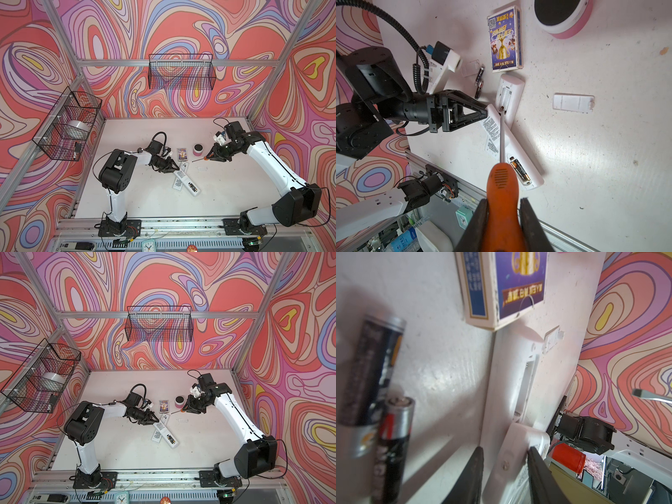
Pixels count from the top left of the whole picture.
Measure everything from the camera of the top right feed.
Q1. Say which is nearer to the lens: the point at [572, 203] or the screwdriver @ [501, 185].
A1. screwdriver @ [501, 185]

Q2. Quick check: how far is the screwdriver @ [501, 185] from the point at [653, 51]? (Unit: millimetres) Just the number.
A2. 226

Q3. The point at [653, 51] — depth? (Unit: millimetres) Just the number.
A3. 166

Q4. is the point at [341, 230] more distant from the lens than the point at [568, 169]
(yes/no)
A4. yes

Q5. How far from the camera would you say the point at [511, 60] is? (Unit: millimetres) Just the number.
A5. 248

Q6. Is the point at [662, 219] more than 100 mm from where the picture was taken? (yes/no)
A6. yes

Q7. depth of the point at [414, 19]
(Unit: millimetres) Just the number.
A7. 406

